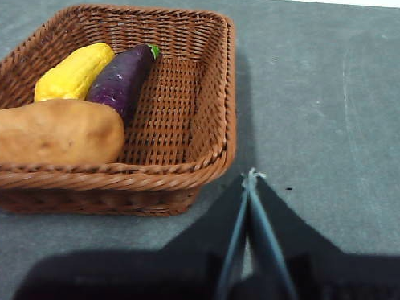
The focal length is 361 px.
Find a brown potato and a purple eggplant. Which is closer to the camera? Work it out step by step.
Brown potato: at (54, 133), depth ≈ 21.9 cm
Purple eggplant: at (122, 78), depth ≈ 30.8 cm
Comparison: 21.9 < 30.8
Answer: brown potato
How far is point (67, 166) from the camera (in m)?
0.203
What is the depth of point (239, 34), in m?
0.544
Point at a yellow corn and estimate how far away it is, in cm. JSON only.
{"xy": [73, 73], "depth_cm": 30.3}
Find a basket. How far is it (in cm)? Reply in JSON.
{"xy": [195, 57], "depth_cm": 43.5}
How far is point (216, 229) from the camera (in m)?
0.088
